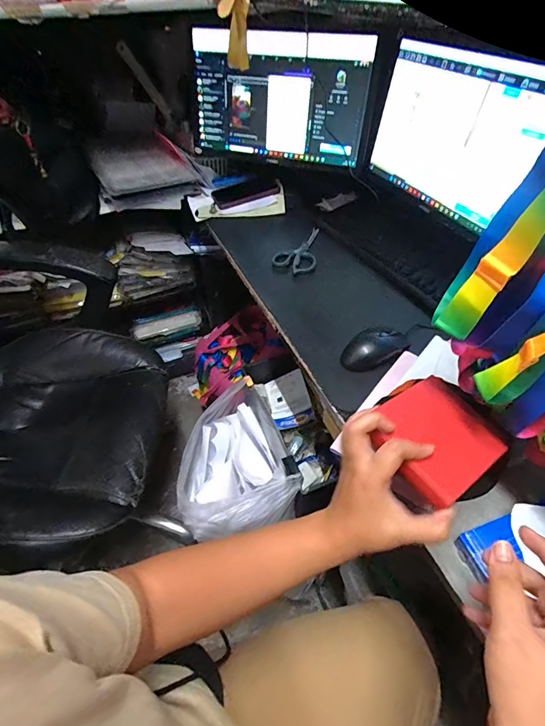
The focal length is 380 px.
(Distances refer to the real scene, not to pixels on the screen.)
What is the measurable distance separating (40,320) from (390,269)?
107.9 centimetres

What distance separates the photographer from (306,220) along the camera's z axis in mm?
903

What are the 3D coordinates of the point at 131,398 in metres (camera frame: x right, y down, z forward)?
(-0.327, 0.082, 0.875)

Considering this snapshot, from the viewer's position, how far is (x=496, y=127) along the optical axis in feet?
2.00

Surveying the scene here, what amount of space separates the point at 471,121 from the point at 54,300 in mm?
1135

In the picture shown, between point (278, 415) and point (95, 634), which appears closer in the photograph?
point (95, 634)

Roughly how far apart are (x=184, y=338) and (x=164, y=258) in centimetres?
33.0

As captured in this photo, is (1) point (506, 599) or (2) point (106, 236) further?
(2) point (106, 236)

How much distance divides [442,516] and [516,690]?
0.12 metres

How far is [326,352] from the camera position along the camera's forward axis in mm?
662

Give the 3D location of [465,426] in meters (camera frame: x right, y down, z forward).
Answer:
(0.204, 0.067, 0.398)

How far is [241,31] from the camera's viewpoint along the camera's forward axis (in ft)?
2.37

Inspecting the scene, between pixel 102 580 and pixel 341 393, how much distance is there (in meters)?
0.43

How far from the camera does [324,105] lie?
83.3 cm

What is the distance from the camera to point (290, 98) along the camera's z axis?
2.828 feet

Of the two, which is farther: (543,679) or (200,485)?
(200,485)

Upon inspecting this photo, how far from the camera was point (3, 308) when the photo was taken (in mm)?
1123

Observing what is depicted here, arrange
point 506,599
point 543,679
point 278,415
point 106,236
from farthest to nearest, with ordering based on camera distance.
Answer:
point 106,236 > point 278,415 > point 506,599 > point 543,679

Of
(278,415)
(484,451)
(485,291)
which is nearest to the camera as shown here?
(485,291)

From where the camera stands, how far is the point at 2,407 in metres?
0.91

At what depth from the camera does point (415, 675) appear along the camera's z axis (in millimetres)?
470

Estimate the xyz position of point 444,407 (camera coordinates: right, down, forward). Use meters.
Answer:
(0.188, 0.048, 0.413)

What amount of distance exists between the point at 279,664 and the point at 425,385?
39.1 centimetres
